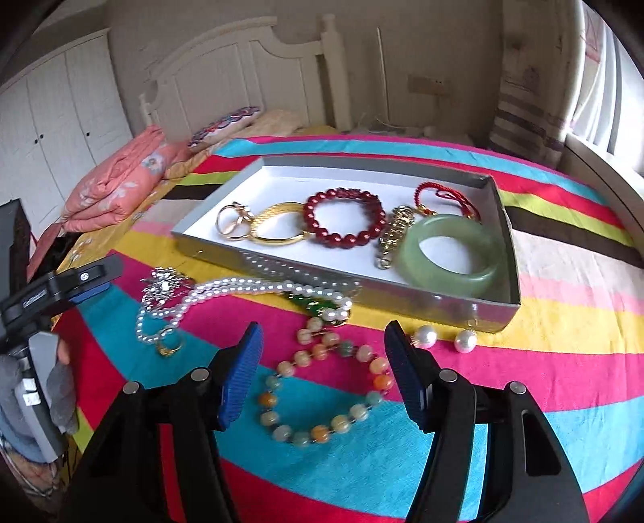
In this image, the depth of the spot at pixel [283, 376] is roughly 5 inches.
The estimated depth of the spot at pixel [439, 121] from the camera is 34 inches.
From the camera, the spot at pixel [202, 168] is more distant than the spot at pixel [269, 281] by 10 inches.
From the lens, the spot at pixel [139, 179] is about 32 inches away.
Ranking the spot at pixel [137, 114] and the spot at pixel [288, 376] by depth, the farther comes out as the spot at pixel [137, 114].
The segment joining the spot at pixel [269, 281] and the spot at pixel [439, 121] has a length of 42 inches.
